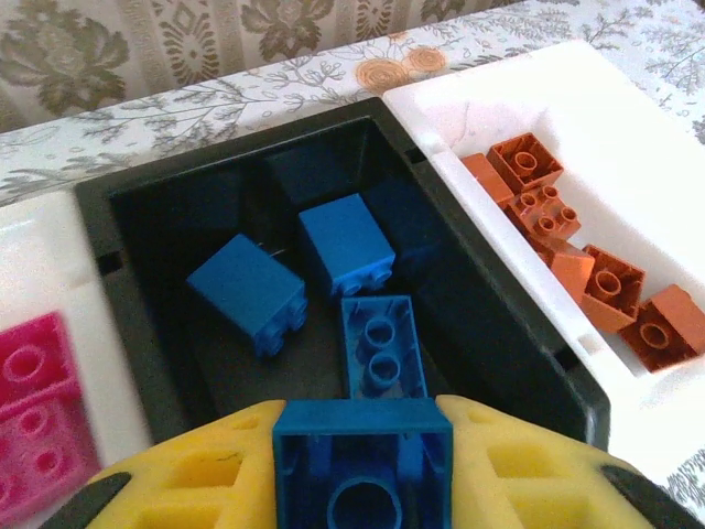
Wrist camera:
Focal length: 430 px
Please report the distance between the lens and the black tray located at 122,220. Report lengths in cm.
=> 14.0 centimeters.
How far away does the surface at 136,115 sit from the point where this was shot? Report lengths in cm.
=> 26.1 centimeters.
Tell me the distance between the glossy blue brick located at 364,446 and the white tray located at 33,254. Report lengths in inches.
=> 5.3 inches.
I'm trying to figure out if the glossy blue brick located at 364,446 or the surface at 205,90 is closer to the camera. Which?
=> The glossy blue brick located at 364,446.
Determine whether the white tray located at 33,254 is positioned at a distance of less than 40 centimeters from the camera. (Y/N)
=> Y.
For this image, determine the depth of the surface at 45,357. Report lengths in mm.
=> 166 millimeters.
